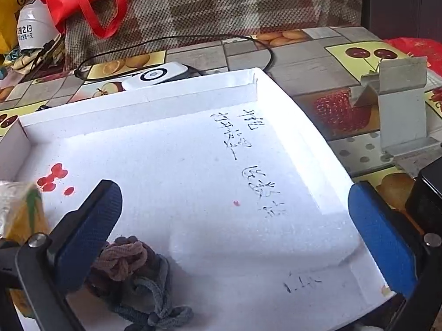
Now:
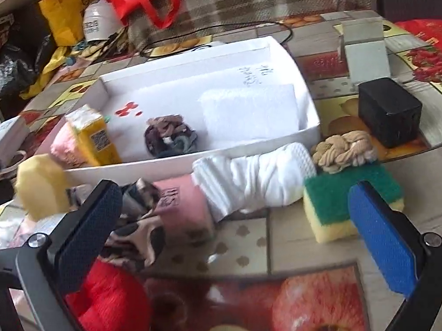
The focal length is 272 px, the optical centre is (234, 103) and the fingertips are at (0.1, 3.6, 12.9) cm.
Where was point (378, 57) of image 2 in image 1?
[416, 111]
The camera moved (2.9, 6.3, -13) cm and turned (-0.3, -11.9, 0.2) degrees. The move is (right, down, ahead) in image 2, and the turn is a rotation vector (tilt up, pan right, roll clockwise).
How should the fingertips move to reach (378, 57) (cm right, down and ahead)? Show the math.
Same point in image 1: (416, 111)
Lens distortion: too large to triangulate
Estimated depth ≈ 30.3 cm
Right of the camera ≈ 18.0 cm
Down from the camera ≈ -5.8 cm
Offset = (right, down, depth) - fingertips = (18.0, -5.8, 30.3) - (0.1, 3.6, 12.9) = (17.9, -9.4, 17.4) cm
Would closing now pinch that exact spot? no
